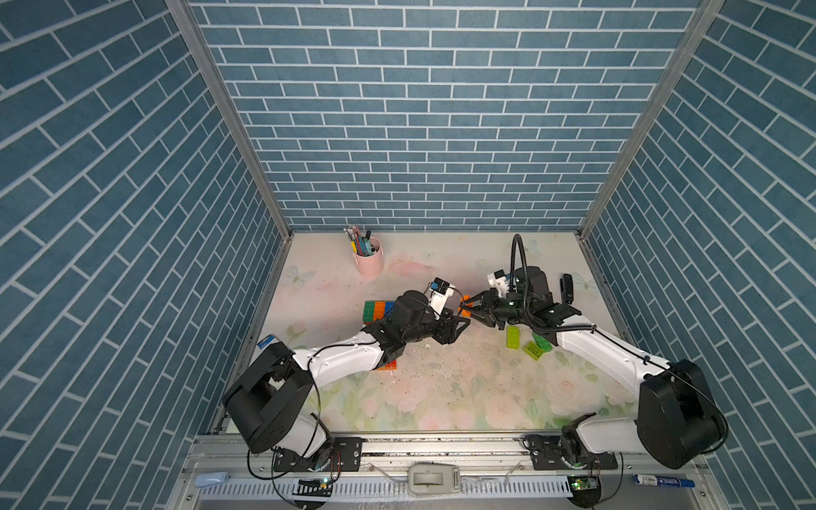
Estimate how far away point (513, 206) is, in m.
1.185
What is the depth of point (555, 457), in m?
0.745
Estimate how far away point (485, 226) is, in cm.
126.5
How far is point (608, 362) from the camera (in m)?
0.517
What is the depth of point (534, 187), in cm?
111.3
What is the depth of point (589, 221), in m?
1.220
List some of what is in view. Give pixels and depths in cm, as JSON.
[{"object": "lime tilted lego brick", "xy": [531, 348], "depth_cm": 91.2}, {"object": "pink pen cup", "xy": [368, 266], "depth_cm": 105.5}]
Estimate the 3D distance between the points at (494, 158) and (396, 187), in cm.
34.8
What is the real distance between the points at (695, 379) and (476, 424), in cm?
50.6
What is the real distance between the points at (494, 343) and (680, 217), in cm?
59.4
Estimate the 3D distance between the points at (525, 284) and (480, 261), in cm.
48.7
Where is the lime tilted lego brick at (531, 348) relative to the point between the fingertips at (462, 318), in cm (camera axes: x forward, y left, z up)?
9.5, -21.2, -10.7
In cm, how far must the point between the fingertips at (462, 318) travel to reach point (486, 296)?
9.6
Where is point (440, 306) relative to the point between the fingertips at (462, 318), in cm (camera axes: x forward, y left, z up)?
-7.6, 6.3, 4.2
